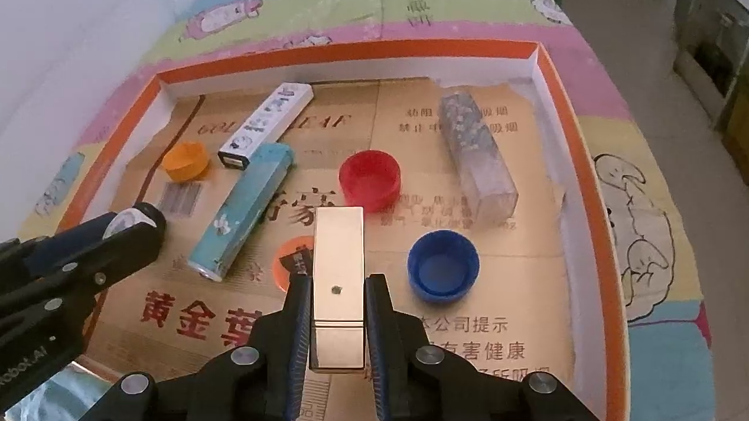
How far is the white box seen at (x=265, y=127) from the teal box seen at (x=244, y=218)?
Roughly 0.067 metres
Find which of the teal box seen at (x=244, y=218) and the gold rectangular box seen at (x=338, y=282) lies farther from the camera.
The teal box
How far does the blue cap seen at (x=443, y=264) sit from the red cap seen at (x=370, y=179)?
Roughly 0.056 metres
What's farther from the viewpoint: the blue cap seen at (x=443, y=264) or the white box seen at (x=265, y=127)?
The white box
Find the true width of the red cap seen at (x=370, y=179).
Roughly 0.030 metres
